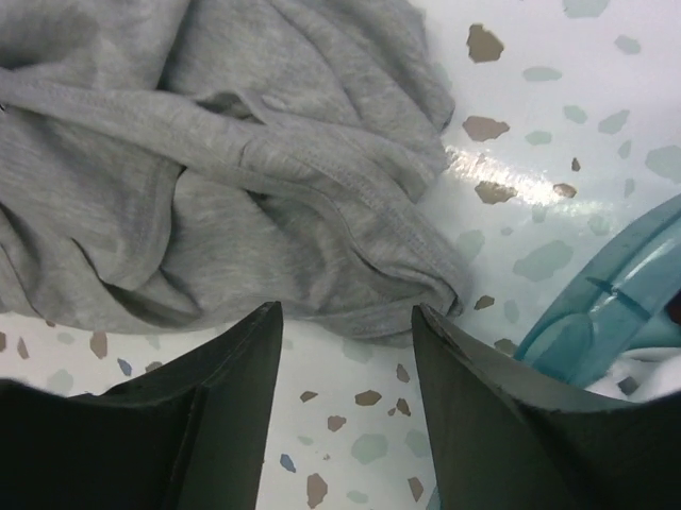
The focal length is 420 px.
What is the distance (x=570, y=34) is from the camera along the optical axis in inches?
7.42

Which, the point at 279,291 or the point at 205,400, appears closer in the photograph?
the point at 205,400

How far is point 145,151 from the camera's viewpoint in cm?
18.7

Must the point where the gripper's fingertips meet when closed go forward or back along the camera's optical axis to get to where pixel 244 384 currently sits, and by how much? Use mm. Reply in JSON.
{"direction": "back", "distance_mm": 56}

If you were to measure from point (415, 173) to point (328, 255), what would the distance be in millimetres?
71

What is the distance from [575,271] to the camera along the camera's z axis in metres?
0.20

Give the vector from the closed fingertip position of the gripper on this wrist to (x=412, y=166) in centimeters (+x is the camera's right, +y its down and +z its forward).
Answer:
(2.6, -5.5, 1.5)

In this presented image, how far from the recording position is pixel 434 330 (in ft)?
0.36

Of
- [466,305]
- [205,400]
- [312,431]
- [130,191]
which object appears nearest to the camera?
[205,400]

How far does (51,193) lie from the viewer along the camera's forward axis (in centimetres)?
16.0

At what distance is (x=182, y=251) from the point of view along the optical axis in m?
0.21

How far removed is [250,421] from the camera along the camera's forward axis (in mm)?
100

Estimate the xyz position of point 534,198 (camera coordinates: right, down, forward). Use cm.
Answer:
(8.8, -3.0, 19.8)

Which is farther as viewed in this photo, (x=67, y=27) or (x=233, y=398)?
(x=67, y=27)

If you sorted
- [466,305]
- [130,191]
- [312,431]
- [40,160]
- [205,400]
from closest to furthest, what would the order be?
[205,400] < [40,160] < [130,191] < [466,305] < [312,431]

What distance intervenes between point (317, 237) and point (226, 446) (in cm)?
14.4

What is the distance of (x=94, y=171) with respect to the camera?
175 mm

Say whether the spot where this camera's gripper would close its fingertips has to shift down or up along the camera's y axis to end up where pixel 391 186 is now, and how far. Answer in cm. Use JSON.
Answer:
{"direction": "up", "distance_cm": 4.8}

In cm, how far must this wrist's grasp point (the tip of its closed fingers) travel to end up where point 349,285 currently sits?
6.7

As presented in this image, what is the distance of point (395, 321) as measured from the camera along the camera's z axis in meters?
0.20

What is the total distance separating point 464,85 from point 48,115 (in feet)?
0.58

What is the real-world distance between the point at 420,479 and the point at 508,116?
0.19 metres

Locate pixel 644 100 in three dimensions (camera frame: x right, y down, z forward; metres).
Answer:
(0.133, -0.073, 0.186)

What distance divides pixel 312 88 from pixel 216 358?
0.442ft

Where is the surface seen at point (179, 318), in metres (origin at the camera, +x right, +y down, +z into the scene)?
(-0.088, 0.030, 0.217)

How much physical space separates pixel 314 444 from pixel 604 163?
204 millimetres

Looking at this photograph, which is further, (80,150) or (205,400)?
(80,150)
